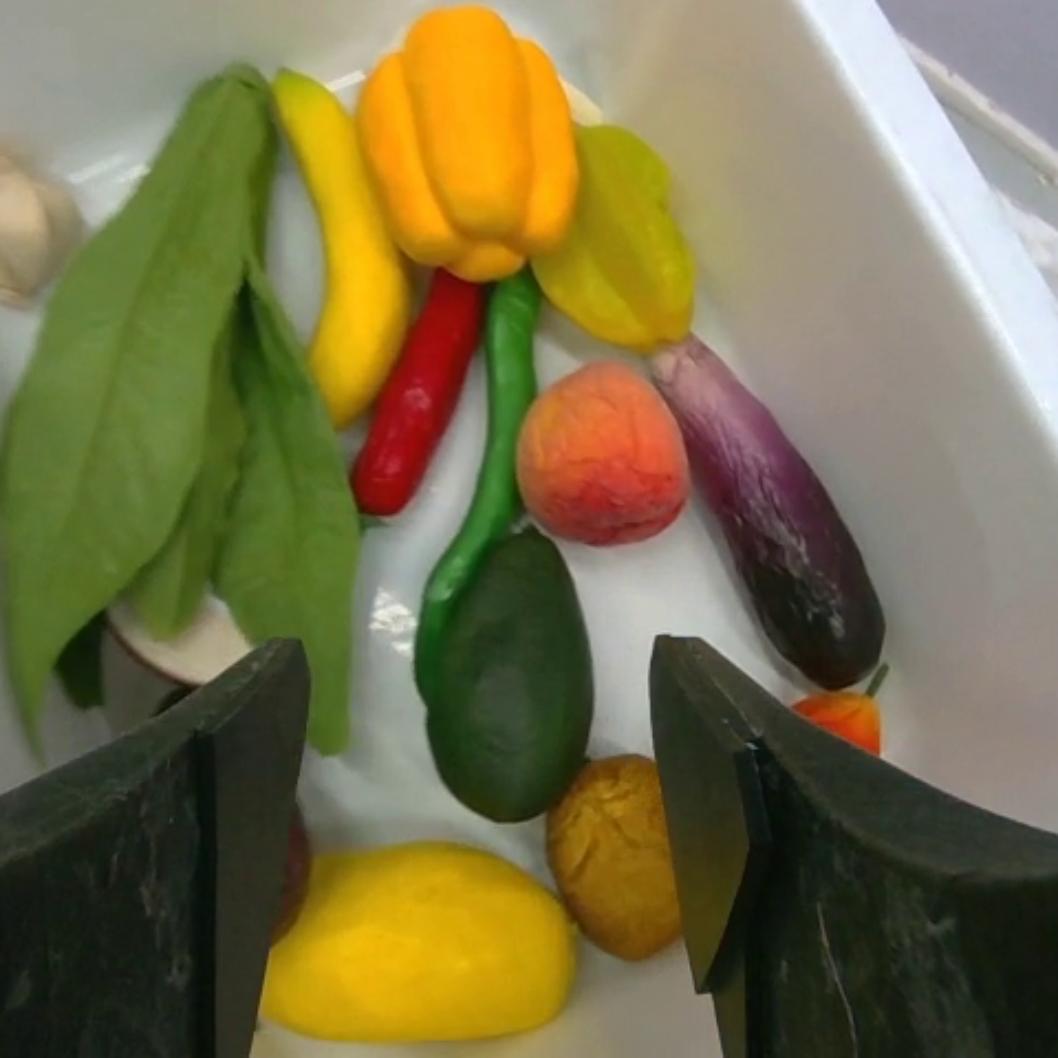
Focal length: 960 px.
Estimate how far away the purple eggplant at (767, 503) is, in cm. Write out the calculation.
Actual size ≈ 14.5 cm
Endpoints: (685, 340), (857, 683)
Size in the image = √((857 - 685)² + (683 - 340)²) = 384 px
Depth = focal length · actual size / size in the image = 960 · 14.5 / 384 = 36.2 cm
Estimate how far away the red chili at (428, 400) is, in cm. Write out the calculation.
Actual size ≈ 2.7 cm
Endpoints: (387, 382), (453, 412)
Size in the image = √((453 - 387)² + (412 - 382)²) = 72 px
Depth = focal length · actual size / size in the image = 960 · 2.7 / 72 = 36.0 cm
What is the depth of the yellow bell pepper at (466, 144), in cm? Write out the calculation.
Actual size ≈ 7.4 cm
Endpoints: (371, 176), (569, 110)
Size in the image = √((569 - 371)² + (176 - 110)²) = 209 px
Depth = focal length · actual size / size in the image = 960 · 7.4 / 209 = 34.0 cm
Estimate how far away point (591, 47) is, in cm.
38.7
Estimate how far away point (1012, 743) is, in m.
0.30
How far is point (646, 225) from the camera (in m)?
0.35
